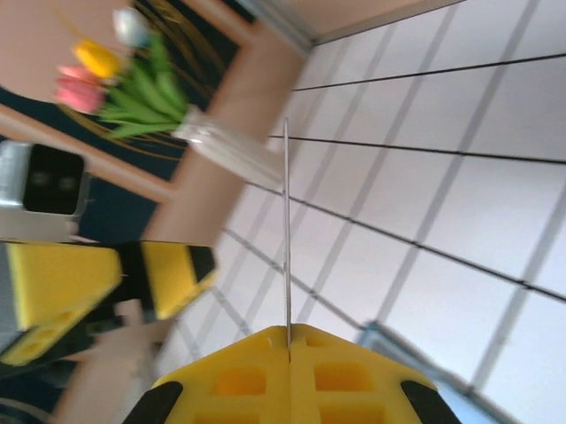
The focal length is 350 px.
Taking pixel column 526, row 309 as the reference, pixel column 299, row 215 is farther away by 26 cm.
Relative to the camera, pixel column 119, row 43 sits at a depth of 59 cm.
From the lens, pixel column 176, row 88 is about 45 cm away.
